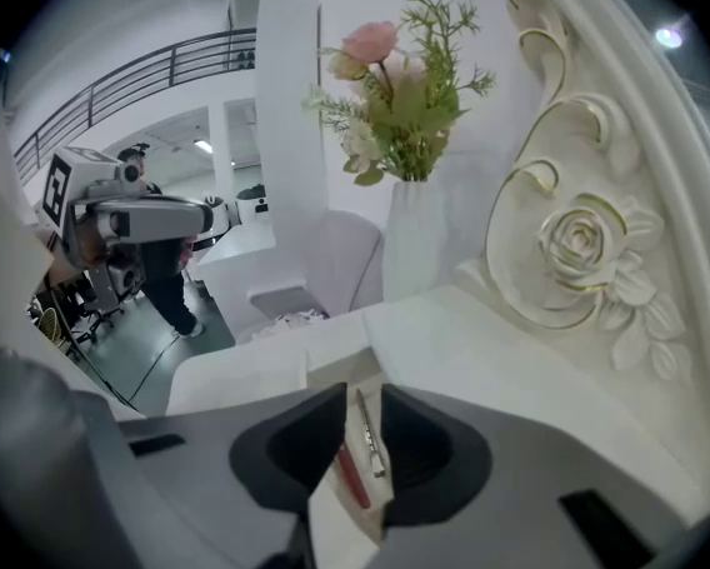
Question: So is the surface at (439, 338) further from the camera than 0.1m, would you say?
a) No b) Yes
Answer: b

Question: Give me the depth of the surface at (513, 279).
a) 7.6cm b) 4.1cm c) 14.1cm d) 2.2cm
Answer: c

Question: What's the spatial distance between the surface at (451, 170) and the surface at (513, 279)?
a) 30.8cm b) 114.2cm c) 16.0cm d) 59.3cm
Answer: c

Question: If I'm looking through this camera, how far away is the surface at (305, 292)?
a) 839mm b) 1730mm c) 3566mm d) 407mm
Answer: a

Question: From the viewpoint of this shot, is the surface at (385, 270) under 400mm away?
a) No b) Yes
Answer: b

